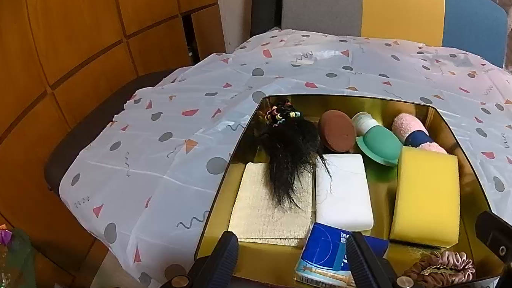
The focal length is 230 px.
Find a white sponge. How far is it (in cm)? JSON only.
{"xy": [344, 190], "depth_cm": 24.3}
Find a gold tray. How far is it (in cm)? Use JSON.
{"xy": [472, 204], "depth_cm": 20.5}
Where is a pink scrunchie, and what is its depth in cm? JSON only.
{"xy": [441, 267], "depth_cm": 17.8}
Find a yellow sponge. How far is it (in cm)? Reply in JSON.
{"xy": [426, 200], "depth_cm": 20.3}
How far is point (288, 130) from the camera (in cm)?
25.8
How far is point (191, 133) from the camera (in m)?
0.385
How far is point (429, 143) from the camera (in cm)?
26.8
